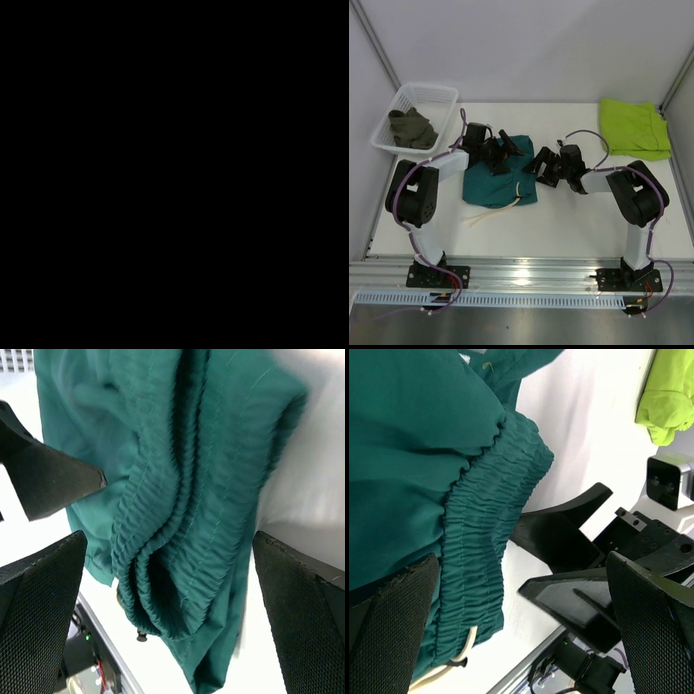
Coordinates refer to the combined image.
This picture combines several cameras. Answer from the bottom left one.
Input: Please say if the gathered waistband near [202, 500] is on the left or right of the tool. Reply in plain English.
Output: Pretty sure it's right.
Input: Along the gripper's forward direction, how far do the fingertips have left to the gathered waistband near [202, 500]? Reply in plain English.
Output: Still 2.5 centimetres.
